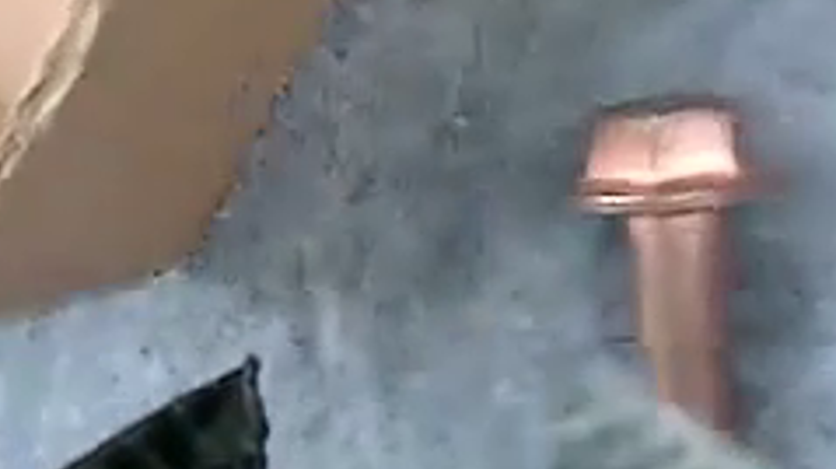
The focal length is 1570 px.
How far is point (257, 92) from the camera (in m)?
0.17
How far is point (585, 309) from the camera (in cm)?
16.4
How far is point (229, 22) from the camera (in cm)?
15.7
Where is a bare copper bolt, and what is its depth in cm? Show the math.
Position in the image: (669, 232)
Opposite edges: (651, 371), (666, 109)
Size in the image = sqrt((666 - 651)^2 + (371 - 109)^2) = 262 px
True size ≈ 2.6 cm
Distance = focal length * true size / size in the image = 1570 * 2.6 / 262 = 15.6 cm
